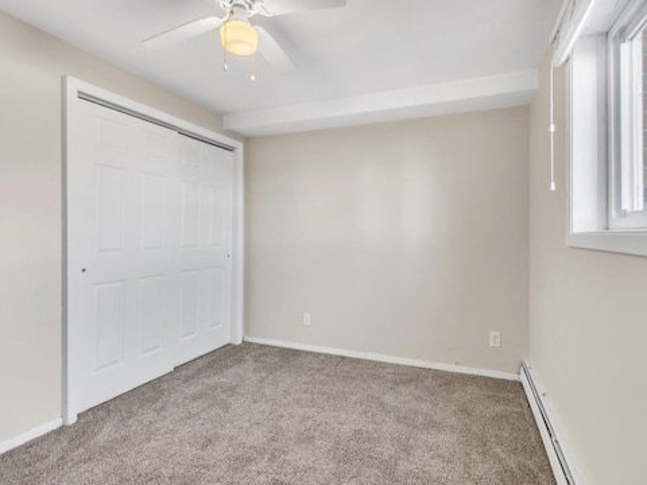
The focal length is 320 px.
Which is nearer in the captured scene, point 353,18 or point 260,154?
point 353,18

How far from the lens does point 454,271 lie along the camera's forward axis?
2.59 m

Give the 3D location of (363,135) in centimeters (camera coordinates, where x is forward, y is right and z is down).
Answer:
(291, 38, -99)

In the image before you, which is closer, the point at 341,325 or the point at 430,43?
the point at 430,43

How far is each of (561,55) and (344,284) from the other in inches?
89.2

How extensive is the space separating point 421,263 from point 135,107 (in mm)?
2519

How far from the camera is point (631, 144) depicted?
3.69 feet

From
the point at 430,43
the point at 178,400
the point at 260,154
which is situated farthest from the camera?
the point at 260,154

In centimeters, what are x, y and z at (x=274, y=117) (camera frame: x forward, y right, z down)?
(298, -43, -115)

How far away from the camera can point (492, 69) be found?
2122 millimetres

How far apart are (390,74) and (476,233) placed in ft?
4.62

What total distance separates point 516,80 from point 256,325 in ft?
10.4

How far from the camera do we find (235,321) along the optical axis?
339 centimetres

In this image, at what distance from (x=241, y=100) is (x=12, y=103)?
146 cm

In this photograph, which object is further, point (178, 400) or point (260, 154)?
point (260, 154)

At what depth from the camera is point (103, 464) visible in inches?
66.2

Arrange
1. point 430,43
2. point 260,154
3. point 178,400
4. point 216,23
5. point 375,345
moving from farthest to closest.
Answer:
point 260,154
point 375,345
point 178,400
point 430,43
point 216,23

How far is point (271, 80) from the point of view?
2438 mm

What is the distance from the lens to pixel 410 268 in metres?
2.74

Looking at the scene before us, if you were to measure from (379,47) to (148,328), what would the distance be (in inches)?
103

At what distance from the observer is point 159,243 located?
268 centimetres

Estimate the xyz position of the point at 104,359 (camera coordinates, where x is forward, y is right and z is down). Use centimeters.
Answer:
(229, -146, 79)

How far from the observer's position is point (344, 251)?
3.01 metres
